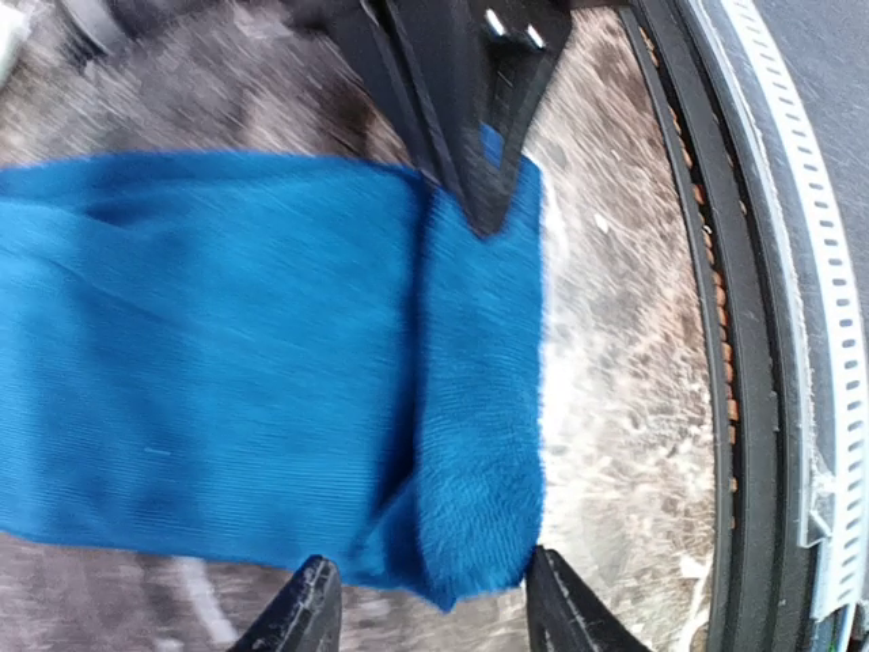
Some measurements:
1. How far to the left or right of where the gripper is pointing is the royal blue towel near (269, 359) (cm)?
left 5.0 centimetres
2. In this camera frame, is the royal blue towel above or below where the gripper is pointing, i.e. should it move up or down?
up
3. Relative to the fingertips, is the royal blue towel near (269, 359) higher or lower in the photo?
higher
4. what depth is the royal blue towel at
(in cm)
13.7 centimetres
